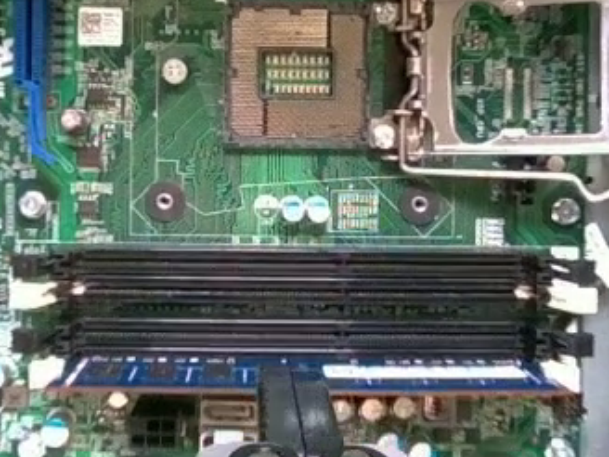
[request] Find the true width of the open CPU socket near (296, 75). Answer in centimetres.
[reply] 4.0
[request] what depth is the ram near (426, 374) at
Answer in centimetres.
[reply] 19.7
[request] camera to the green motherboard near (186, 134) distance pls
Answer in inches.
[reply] 8.5
